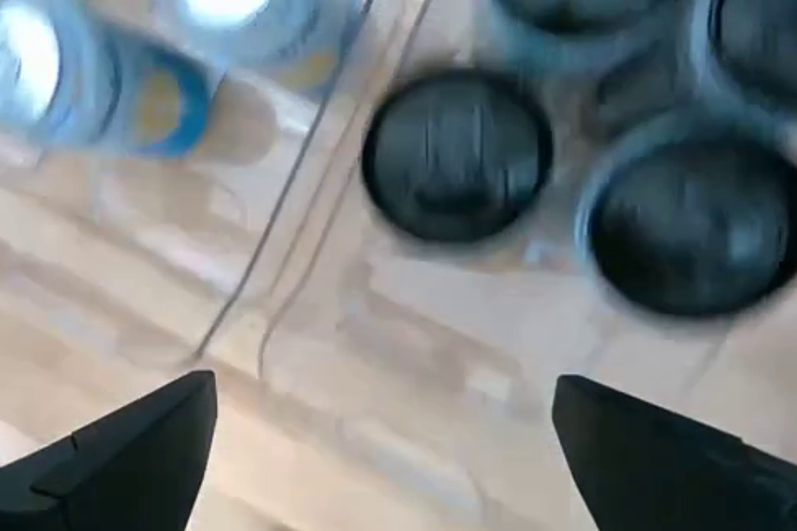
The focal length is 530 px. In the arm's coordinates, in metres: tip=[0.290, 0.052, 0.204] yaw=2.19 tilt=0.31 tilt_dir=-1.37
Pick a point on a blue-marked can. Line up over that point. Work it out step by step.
Blue-marked can: pixel (64, 79)
Where the gripper would land: (457, 248)
Gap right in the picture ≈ -0.150 m
Gap up in the picture ≈ 0.080 m
Picture right, in the arm's axes = (cos(yaw), sin(yaw)) = (cos(2.19), sin(2.19)) = (-0.580, 0.814)
Picture up, in the arm's axes = (-sin(yaw), cos(yaw)) = (-0.814, -0.580)
Move = gap right × picture right + gap up × picture up = -0.150 × (-0.580, 0.814) + 0.080 × (-0.814, -0.580) = (0.022, -0.168) m
Target = tip + move = (0.290, 0.052) + (0.022, -0.168) = (0.312, -0.116) m
Length of the move = √(0.022² + (-0.168)²) = 0.169 m
Lined up to begin with (within 0.02 m)? 0.169 ≥ 0.02, so no
